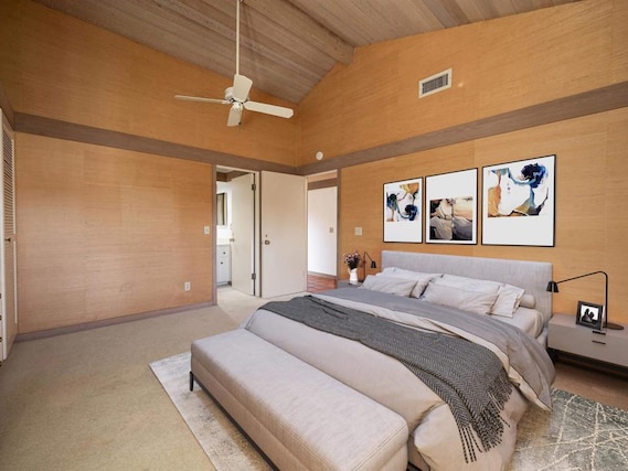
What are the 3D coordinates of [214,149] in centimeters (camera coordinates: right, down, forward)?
(-164, -141, 458)

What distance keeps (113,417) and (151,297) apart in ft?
7.73

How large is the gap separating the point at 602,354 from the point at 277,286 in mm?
4203

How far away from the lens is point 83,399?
82.3 inches

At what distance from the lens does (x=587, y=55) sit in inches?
110

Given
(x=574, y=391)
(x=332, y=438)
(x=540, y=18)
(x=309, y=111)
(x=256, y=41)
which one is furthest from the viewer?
(x=309, y=111)

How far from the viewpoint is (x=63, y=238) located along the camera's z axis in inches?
130

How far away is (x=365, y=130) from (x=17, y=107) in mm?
4413

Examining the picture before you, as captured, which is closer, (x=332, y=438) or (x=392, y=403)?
(x=332, y=438)

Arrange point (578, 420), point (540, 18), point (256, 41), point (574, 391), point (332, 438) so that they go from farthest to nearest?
point (256, 41), point (540, 18), point (574, 391), point (578, 420), point (332, 438)

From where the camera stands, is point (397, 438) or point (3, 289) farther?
point (3, 289)

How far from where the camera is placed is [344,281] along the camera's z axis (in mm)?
4539

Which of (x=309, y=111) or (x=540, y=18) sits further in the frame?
(x=309, y=111)

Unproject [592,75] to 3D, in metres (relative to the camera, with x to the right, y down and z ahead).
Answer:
(2.55, -1.48, 2.77)

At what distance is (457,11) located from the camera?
3.27 m

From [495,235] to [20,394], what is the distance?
4.63m

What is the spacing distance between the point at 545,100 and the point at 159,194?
188 inches

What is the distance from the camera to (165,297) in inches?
164

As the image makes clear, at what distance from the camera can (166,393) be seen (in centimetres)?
222

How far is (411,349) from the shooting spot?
1.75m

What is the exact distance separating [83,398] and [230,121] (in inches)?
125

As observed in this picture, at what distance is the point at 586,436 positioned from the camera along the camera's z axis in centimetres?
187

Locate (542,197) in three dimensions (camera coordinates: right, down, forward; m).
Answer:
(2.29, -0.38, 3.00)
